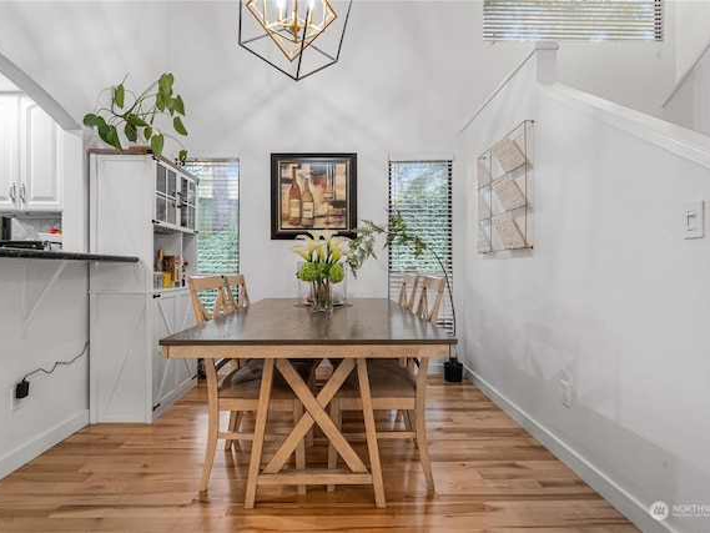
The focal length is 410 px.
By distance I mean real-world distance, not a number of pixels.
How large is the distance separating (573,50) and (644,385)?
3827mm

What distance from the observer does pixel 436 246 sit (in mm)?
4272

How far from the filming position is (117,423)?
2.78 meters

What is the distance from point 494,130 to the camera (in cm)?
332

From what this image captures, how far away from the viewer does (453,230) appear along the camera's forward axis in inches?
167

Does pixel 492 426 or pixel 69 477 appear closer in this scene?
pixel 69 477

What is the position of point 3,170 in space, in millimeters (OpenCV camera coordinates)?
(-2510, -685, 2876)

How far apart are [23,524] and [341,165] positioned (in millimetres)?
3484

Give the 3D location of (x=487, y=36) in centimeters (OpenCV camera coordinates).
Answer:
(133, -233, 423)

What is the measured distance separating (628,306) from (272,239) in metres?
3.13

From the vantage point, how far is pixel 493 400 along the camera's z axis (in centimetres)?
332

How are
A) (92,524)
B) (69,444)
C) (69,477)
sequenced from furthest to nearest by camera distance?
(69,444) > (69,477) > (92,524)

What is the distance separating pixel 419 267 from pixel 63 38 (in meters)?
3.37

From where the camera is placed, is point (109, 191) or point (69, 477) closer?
point (69, 477)

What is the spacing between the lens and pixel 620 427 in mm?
1821

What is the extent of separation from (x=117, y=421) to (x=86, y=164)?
1.77 m

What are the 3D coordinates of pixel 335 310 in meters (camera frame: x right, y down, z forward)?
(-0.13, 0.27, 2.60)

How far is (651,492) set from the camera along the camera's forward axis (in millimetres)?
1645

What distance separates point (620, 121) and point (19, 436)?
3336 millimetres

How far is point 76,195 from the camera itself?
2.73m

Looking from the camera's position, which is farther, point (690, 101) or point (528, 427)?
point (690, 101)

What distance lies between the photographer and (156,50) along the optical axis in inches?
152

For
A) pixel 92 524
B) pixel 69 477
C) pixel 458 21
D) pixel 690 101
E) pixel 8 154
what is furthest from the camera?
pixel 458 21
